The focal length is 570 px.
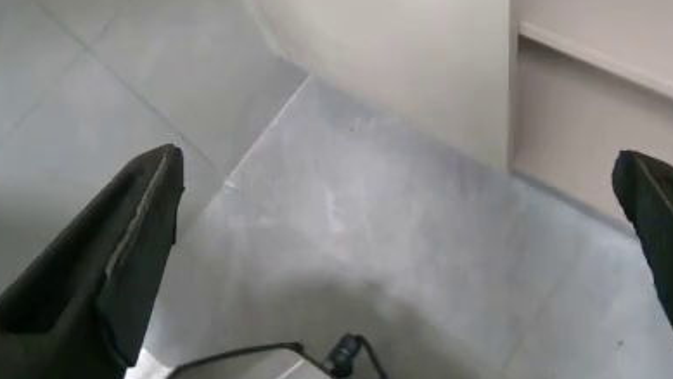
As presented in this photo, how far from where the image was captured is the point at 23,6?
23.64 inches

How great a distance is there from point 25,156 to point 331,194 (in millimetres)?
449

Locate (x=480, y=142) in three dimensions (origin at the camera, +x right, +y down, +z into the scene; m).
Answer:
(0.173, -0.056, 0.673)

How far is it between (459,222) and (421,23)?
1.371 ft

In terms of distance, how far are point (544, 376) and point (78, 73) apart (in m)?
0.71

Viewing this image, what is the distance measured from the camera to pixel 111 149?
787 mm

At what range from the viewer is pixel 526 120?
2.507 feet

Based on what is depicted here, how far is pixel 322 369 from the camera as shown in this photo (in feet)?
2.52

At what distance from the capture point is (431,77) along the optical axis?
2.001 feet

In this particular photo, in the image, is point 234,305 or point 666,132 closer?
point 666,132

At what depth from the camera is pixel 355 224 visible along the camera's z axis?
923mm

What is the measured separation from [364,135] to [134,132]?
37.1 cm

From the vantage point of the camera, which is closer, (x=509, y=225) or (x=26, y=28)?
(x=26, y=28)

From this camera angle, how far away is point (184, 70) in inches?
31.78

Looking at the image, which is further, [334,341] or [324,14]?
[334,341]

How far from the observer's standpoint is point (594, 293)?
779 mm

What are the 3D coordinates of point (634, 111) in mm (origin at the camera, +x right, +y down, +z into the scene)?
(387, -101, 718)

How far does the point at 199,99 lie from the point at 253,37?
4.92 inches

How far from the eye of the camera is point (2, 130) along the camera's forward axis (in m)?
0.66

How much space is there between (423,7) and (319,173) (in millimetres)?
502

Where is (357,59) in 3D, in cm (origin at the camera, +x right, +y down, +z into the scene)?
(2.7, -15.9, 69.6)
